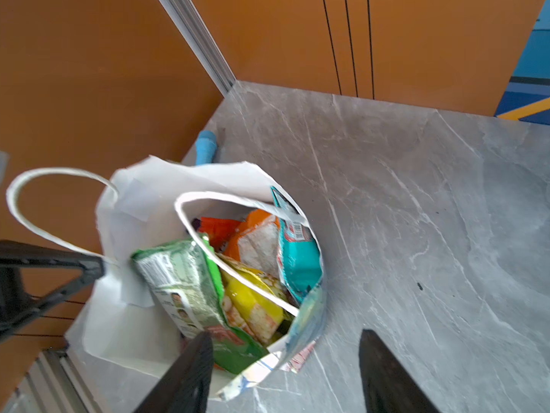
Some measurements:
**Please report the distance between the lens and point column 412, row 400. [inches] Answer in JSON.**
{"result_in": 2.5}

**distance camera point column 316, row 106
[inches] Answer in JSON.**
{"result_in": 22.6}

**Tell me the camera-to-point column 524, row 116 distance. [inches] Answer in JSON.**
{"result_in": 15.2}

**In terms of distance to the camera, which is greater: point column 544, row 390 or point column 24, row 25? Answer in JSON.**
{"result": "point column 24, row 25"}

